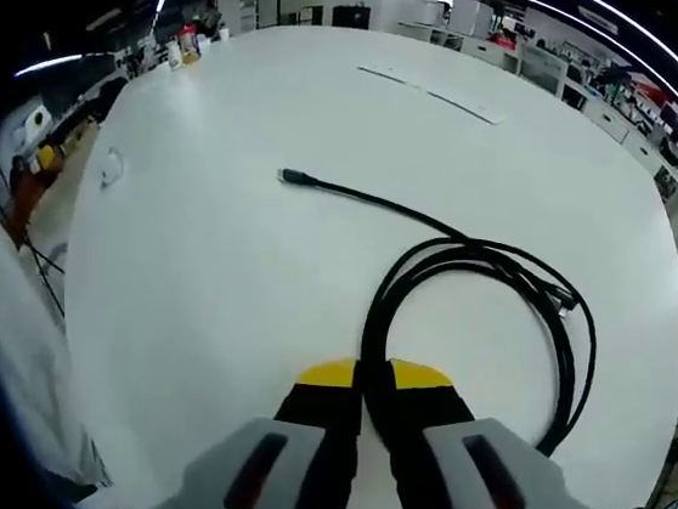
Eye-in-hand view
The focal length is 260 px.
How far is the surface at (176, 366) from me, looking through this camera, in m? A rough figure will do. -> about 0.13 meters
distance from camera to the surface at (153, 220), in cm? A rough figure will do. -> about 20 centimeters
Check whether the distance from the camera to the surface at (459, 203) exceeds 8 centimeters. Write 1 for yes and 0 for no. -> 1
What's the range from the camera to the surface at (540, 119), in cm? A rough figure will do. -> about 34 centimeters
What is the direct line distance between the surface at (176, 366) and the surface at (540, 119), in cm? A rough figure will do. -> about 64 centimeters
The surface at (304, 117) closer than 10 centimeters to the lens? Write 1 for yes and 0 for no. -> 0
